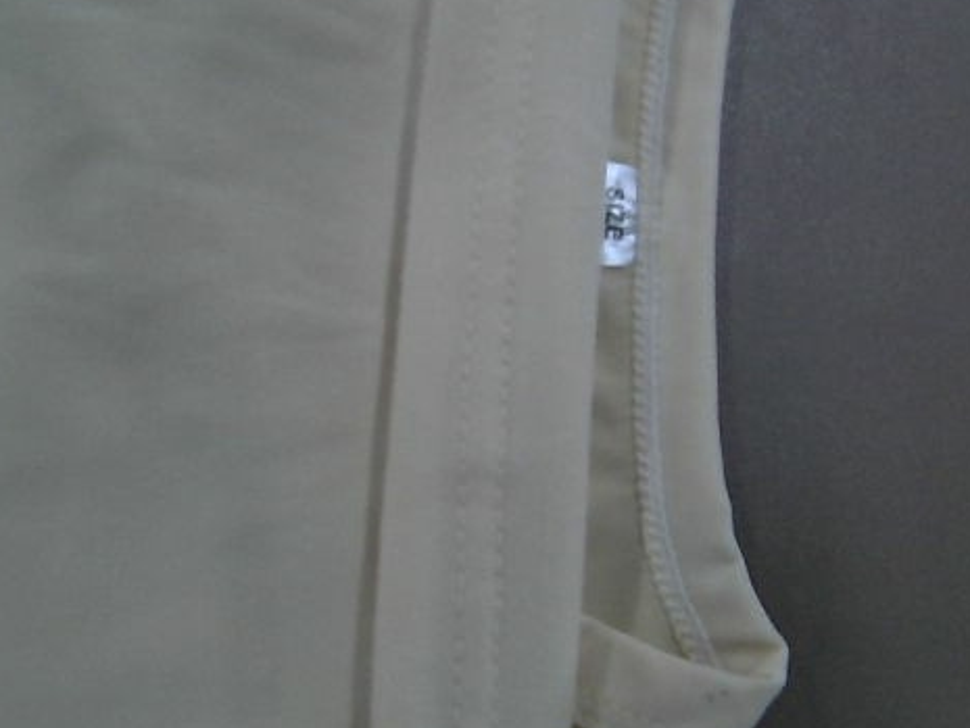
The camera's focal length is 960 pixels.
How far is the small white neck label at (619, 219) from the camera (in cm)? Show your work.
True size ≈ 2.0 cm
Endpoints: (618, 268), (622, 164)
Apparent size = √((622 - 618)² + (268 - 164)²) = 104 px
Depth = focal length × true size / apparent size = 960 × 2.0 / 104 = 18.5 cm
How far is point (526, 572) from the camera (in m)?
0.165
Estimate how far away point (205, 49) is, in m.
0.173
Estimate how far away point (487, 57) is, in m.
0.175
